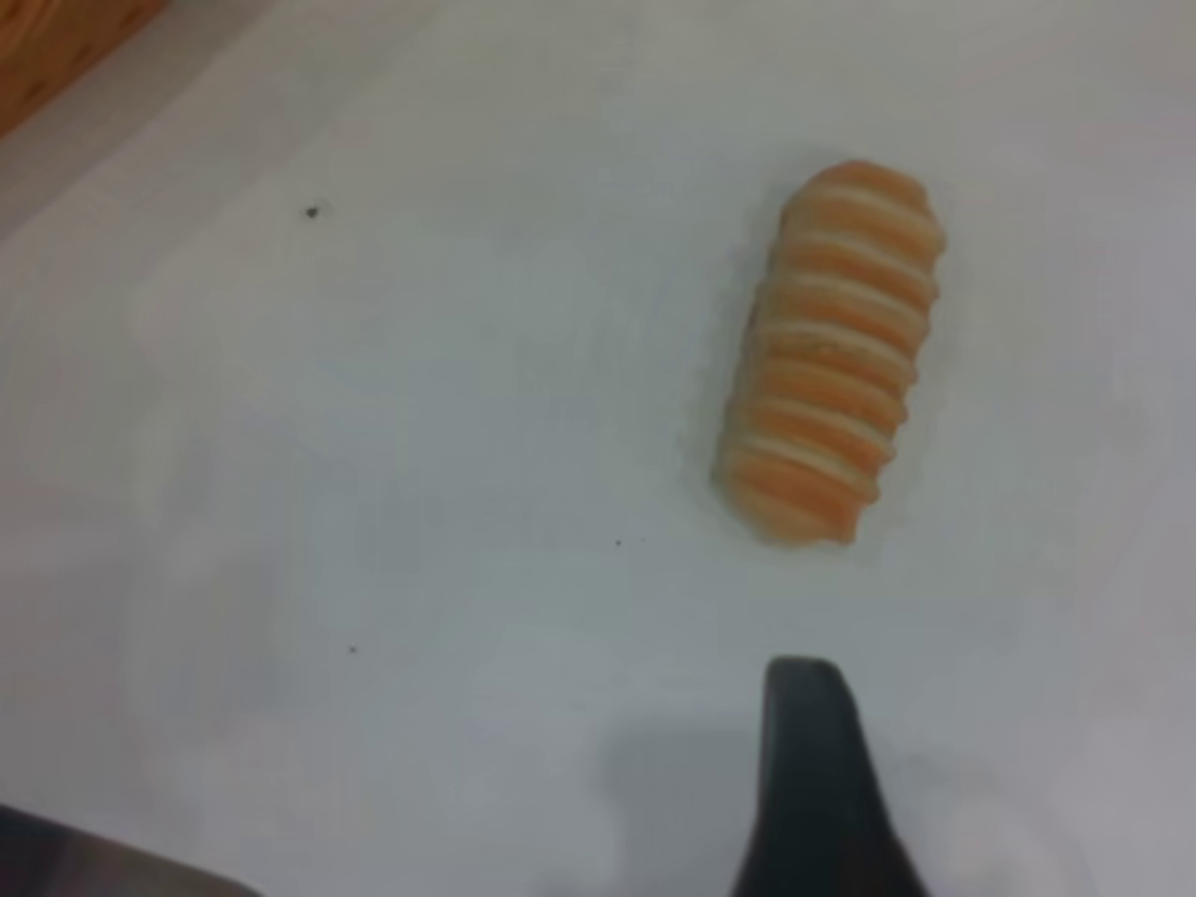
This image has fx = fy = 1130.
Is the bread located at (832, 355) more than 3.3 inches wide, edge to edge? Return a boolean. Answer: False
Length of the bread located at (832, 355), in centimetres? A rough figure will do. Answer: 15 centimetres
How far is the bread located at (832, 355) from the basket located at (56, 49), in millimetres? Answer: 302 millimetres
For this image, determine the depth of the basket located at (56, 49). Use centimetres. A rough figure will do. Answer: 42 centimetres
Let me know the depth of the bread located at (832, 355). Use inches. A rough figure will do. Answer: 16 inches
